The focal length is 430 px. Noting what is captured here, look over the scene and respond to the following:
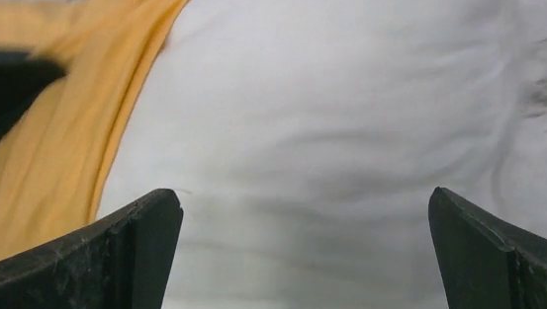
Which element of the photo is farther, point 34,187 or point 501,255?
point 34,187

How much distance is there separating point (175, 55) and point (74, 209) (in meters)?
0.09

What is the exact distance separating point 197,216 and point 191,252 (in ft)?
0.05

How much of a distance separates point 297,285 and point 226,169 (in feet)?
0.20

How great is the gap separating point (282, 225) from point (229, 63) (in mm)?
75

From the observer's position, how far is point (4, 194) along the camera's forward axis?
0.23 m

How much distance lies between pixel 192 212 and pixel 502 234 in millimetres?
135

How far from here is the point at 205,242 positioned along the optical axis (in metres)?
0.20

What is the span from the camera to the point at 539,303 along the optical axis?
70 mm

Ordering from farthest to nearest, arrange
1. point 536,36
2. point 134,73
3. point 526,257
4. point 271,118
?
1. point 536,36
2. point 134,73
3. point 271,118
4. point 526,257

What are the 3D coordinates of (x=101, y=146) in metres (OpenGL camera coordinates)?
(-0.081, 0.004, -0.212)

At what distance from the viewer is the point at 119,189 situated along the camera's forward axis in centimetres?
20.6

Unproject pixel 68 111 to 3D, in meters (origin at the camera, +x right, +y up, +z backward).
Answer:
(-0.101, 0.022, -0.224)

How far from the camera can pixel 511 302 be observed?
0.08 meters

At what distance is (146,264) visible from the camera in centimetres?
12.5

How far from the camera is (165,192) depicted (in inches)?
5.66

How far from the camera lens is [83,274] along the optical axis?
93mm

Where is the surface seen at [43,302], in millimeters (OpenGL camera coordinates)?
(-41, -26, -81)

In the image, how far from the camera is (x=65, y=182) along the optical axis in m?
0.22

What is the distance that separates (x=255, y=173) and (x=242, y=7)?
7.6 centimetres

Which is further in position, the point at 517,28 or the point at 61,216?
the point at 517,28

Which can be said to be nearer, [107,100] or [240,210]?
[240,210]

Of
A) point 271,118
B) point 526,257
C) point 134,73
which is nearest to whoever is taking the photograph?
point 526,257
